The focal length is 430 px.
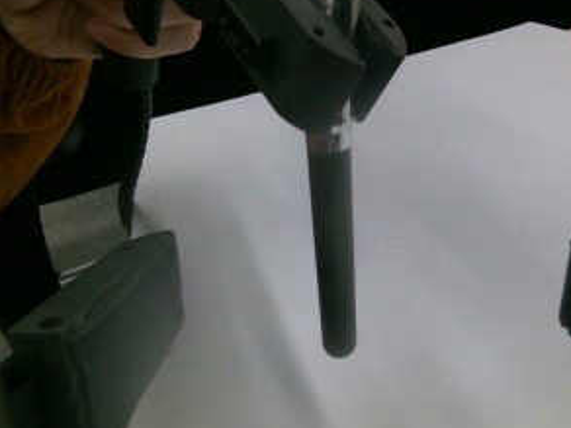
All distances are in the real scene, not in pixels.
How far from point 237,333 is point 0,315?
0.323 m

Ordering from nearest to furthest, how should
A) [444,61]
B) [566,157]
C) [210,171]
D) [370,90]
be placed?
[370,90] < [566,157] < [210,171] < [444,61]

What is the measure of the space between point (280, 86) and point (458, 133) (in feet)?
0.936

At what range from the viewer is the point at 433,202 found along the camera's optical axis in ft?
0.918

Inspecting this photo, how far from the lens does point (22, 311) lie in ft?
1.426

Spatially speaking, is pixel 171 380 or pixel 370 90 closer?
pixel 370 90

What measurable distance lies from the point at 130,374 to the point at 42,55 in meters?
0.193

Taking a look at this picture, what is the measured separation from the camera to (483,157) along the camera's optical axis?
1.008 ft

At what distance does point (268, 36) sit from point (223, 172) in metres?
0.272

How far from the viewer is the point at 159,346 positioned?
0.084m

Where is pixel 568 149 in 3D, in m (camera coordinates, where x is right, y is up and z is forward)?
(0.211, 0.049, 0.294)

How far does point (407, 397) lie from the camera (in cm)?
18.2

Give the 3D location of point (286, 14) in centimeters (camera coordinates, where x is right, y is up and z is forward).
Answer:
(0.0, 4.1, 8.9)

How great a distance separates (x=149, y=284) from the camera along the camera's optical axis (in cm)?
8.1

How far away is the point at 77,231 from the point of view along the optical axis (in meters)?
1.708

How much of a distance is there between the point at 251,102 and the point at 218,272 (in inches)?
9.76

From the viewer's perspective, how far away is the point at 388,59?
96 mm

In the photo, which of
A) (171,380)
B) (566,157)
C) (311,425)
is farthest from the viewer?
(566,157)

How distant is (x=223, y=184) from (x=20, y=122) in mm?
144

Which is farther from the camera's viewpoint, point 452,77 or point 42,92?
point 452,77

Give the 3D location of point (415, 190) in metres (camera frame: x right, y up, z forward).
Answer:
(0.093, 0.017, 0.294)

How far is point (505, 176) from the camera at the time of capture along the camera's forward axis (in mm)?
285

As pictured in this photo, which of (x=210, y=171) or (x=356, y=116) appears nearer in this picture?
(x=356, y=116)
